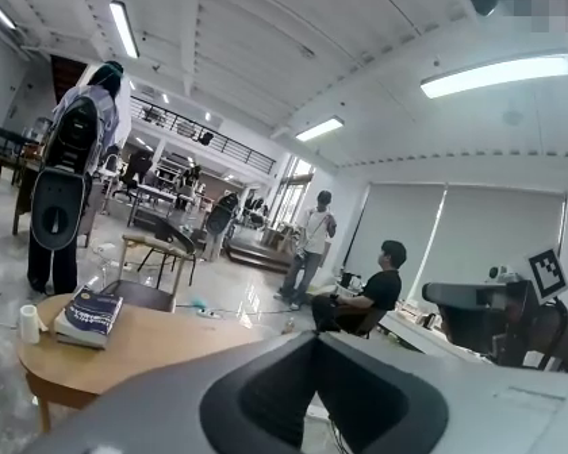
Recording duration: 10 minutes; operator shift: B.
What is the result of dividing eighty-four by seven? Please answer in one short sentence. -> Eighty-four divided by seven is twelve.
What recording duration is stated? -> 10 minutes
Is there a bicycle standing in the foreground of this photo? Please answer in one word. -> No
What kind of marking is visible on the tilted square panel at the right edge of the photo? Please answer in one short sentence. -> It bears a blocky black-and-white marker pattern.
Tell me if the table at (x=138, y=351) is beyond 30 centimeters from the camera. Answer in JSON. -> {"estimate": true}
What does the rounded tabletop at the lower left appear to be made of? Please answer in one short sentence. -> It appears to be made of wood.
